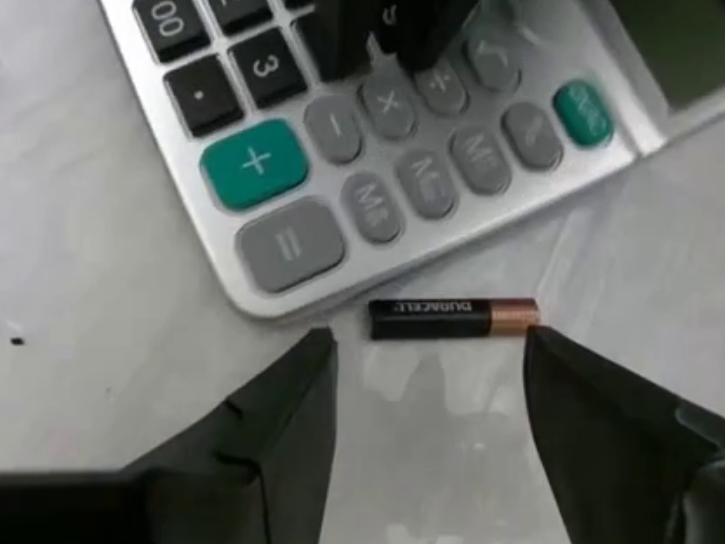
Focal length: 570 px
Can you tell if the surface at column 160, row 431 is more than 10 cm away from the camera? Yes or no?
yes
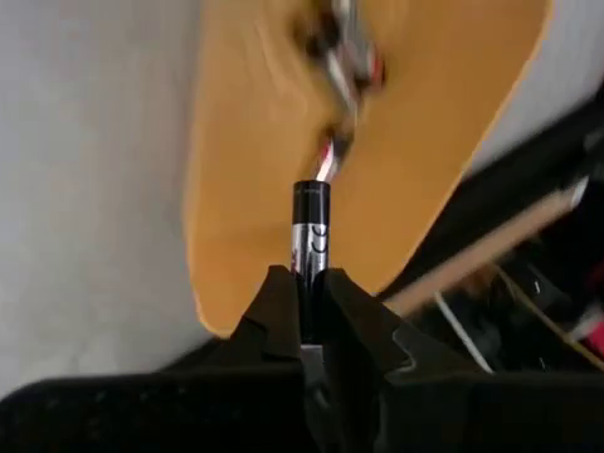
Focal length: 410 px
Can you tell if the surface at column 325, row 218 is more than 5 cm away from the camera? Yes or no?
yes
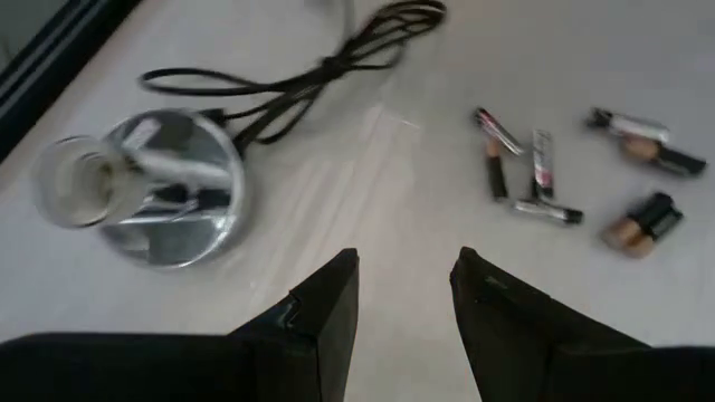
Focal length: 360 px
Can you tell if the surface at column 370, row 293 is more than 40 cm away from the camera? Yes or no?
no
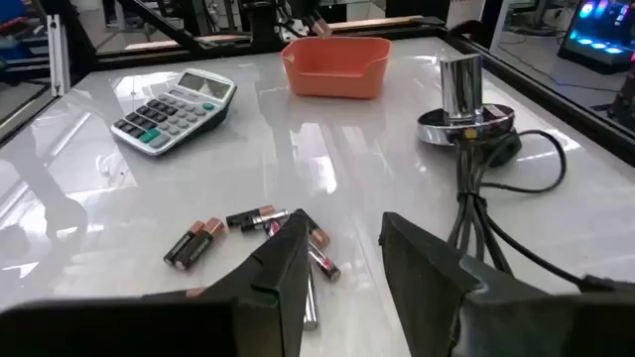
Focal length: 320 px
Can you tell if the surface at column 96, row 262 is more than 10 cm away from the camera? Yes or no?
yes
